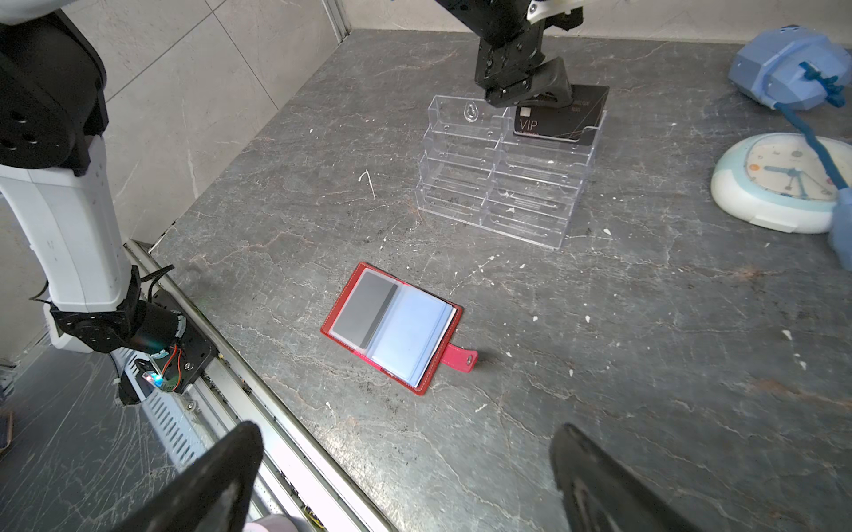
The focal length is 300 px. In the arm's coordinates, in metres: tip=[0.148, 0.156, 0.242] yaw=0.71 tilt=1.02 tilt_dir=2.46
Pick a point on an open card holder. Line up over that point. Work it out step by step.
Open card holder: at (455, 358)
Spot straight below the gripper: (471, 446)
Error right in the image ≈ -0.008 m
Error up in the image ≈ 0.080 m
Image right, in the arm's axes = (cos(yaw), sin(yaw)) = (cos(0.71), sin(0.71)) = (0.758, 0.652)
Image up, in the arm's axes = (-sin(yaw), cos(yaw)) = (-0.652, 0.758)
Move = error right × image right + error up × image up = -0.008 × (0.758, 0.652) + 0.080 × (-0.652, 0.758) = (-0.058, 0.055) m
Goal = tip + move = (0.148, 0.156) + (-0.058, 0.055) = (0.090, 0.211) m
Length of the move = √((-0.058)² + 0.055²) = 0.080 m
Lined up before moving (within 0.02 m)? 0.080 ≥ 0.02, so no
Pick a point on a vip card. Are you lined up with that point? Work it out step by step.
Vip card: at (553, 121)
Spot straight below the gripper: (471, 446)
Error right in the image ≈ 0.129 m
Error up in the image ≈ 0.287 m
Image right, in the arm's axes = (cos(yaw), sin(yaw)) = (cos(0.71), sin(0.71)) = (0.758, 0.652)
Image up, in the arm's axes = (-sin(yaw), cos(yaw)) = (-0.652, 0.758)
Move = error right × image right + error up × image up = 0.129 × (0.758, 0.652) + 0.287 × (-0.652, 0.758) = (-0.089, 0.302) m
Goal = tip + move = (0.148, 0.156) + (-0.089, 0.302) = (0.059, 0.458) m
Length of the move = √((-0.089)² + 0.302²) = 0.315 m
Lined up (within 0.02 m)? 0.315 ≥ 0.02, so no
